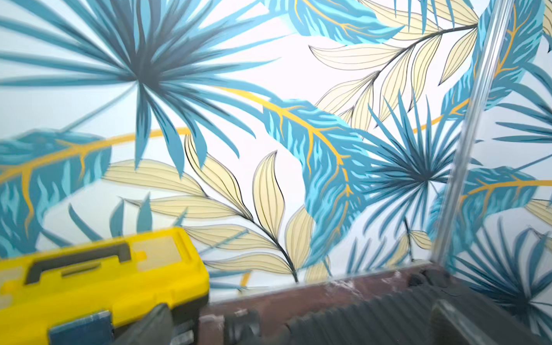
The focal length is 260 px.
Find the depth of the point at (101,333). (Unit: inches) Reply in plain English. From the lens, the point at (101,333) is about 16 in away.
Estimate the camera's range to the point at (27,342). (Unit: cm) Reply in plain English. The point at (27,342) lies at roughly 36 cm from the camera.
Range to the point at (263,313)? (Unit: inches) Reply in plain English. The point at (263,313) lies at roughly 24 in from the camera.
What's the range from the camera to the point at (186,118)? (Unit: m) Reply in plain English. From the lens, the point at (186,118) is about 0.55 m away.
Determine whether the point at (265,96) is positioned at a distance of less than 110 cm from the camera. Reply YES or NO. YES
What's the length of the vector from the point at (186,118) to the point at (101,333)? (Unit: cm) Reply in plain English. Measured point to point, the point at (186,118) and the point at (101,333) are 36 cm apart.
